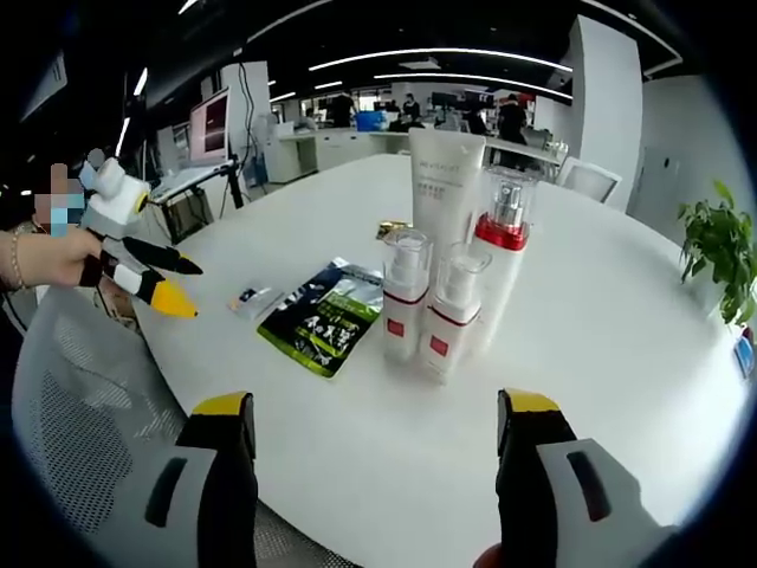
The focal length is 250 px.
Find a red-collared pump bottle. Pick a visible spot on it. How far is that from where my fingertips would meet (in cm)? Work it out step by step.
Where the fingertips would meet: pixel (395, 387), depth ≈ 12.8 cm
Red-collared pump bottle: pixel (408, 247), depth ≈ 15.4 cm
Forward = object depth − fingertip depth = 15.4 − 12.8 = 2.6 cm
Right of the fingertips ≈ 1.0 cm
Down from the fingertips ≈ -7.9 cm
Distance = √(forward² + right² + down²) = √(2.6² + 1.0² + (-7.9)²) = 8.4 cm
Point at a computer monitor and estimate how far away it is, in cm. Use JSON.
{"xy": [208, 118], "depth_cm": 54.5}
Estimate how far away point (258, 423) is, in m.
0.177
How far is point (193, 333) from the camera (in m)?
0.259
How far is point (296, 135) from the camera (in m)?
2.952
